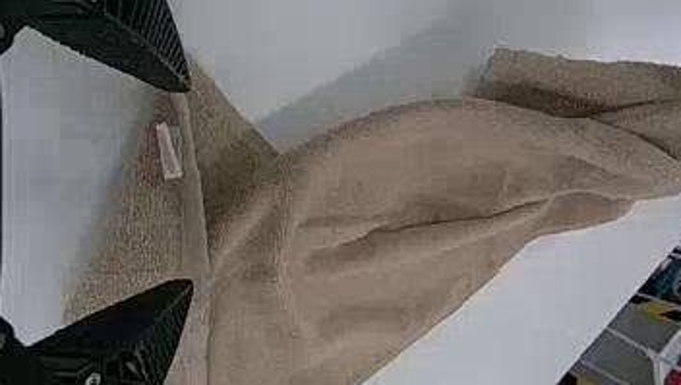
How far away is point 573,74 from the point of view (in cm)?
29.4

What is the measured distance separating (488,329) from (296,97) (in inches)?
12.66

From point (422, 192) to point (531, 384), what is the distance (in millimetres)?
333

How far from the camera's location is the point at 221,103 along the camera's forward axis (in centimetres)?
25.2

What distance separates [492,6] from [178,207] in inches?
11.39

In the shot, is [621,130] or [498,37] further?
[498,37]

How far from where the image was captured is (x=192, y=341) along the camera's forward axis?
266mm

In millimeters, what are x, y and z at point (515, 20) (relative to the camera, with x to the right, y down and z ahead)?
(152, -150, 356)

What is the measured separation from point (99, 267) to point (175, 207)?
2.04 inches

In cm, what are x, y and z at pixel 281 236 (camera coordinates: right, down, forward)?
(-3.7, 2.8, 26.8)

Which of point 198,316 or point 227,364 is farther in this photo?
point 227,364

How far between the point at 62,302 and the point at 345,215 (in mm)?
178

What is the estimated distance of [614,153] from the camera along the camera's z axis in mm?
290

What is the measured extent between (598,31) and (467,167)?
0.23 meters

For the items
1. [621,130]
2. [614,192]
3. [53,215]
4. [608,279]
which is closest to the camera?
[53,215]

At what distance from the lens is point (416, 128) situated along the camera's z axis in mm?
300

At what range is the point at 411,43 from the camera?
0.31 meters

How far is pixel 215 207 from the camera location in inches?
10.24

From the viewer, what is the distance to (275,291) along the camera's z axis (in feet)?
0.92

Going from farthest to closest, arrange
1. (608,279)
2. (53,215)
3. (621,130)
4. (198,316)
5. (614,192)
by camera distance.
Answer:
1. (608,279)
2. (614,192)
3. (621,130)
4. (198,316)
5. (53,215)

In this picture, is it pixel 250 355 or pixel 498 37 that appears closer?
pixel 250 355

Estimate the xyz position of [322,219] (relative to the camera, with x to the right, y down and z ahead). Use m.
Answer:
(-0.013, 0.019, 0.295)

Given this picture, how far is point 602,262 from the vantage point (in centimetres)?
52.8
